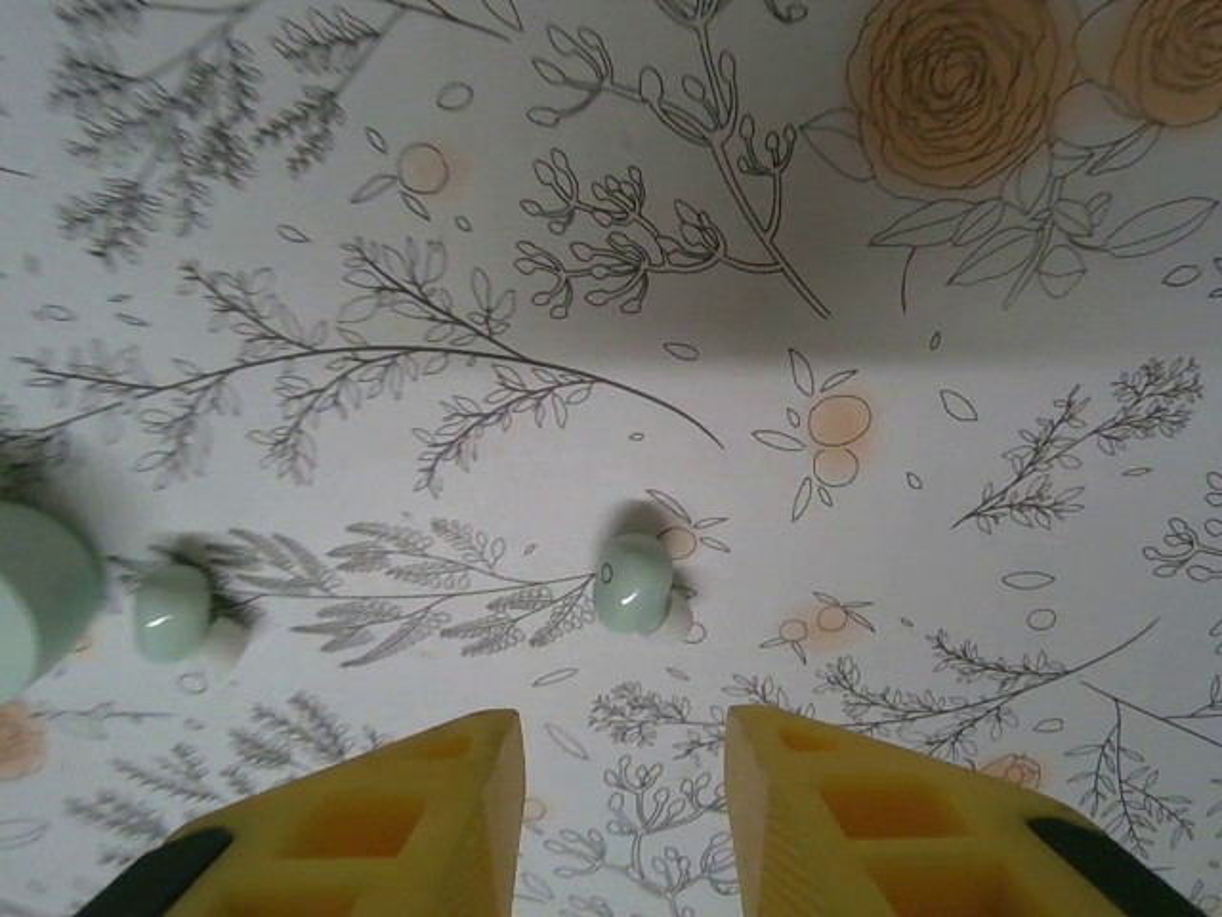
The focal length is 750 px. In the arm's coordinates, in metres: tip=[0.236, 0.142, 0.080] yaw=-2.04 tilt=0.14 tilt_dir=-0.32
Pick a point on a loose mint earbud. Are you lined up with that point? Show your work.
Loose mint earbud: at (631, 583)
Where the gripper would land: (626, 547)
Gap right in the picture ≈ 0.001 m
Gap up in the picture ≈ -0.006 m
Picture right, in the arm's axes = (cos(yaw), sin(yaw)) = (cos(-2.04), sin(-2.04)) = (-0.452, -0.892)
Picture up, in the arm's axes = (-sin(yaw), cos(yaw)) = (0.892, -0.452)
Move = gap right × picture right + gap up × picture up = 0.001 × (-0.452, -0.892) + (-0.006) × (0.892, -0.452) = (-0.006, 0.002) m
Target = tip + move = (0.236, 0.142) + (-0.006, 0.002) = (0.230, 0.144) m
Length of the move = √((-0.006)² + 0.002²) = 0.006 m
Lined up (within 0.02 m)? 0.006 < 0.02, so yes
